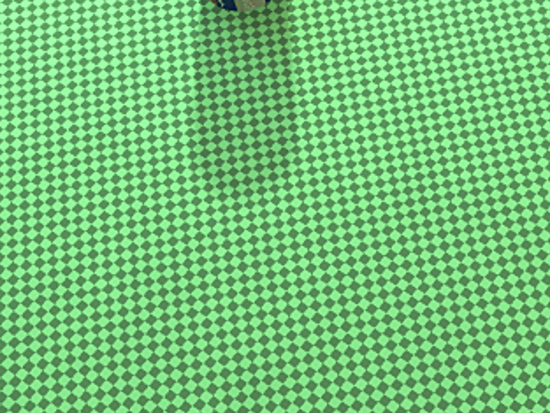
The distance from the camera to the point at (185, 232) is 135 centimeters.
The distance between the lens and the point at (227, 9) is 145 centimeters.
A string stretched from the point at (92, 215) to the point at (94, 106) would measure 12 centimeters.
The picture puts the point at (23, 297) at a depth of 135 centimeters.
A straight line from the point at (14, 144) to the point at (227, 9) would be 25 centimeters long.
